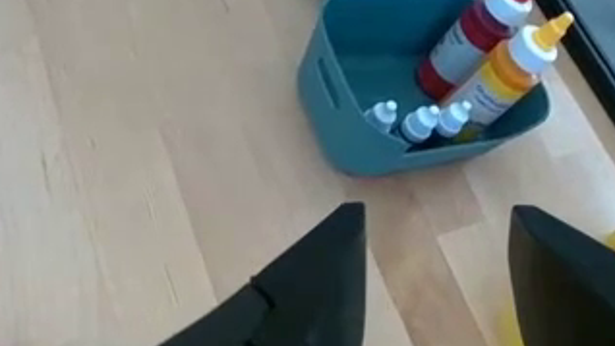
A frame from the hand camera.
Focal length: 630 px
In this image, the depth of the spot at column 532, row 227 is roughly 0.091m.
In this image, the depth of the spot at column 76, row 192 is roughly 0.313m.
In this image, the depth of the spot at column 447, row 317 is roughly 0.359m.
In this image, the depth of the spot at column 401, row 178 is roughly 0.395m.
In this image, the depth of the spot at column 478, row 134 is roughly 0.408m.
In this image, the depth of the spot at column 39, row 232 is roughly 0.298m.
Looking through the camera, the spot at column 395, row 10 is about 0.397m away.
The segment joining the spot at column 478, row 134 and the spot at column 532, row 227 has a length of 0.328m.
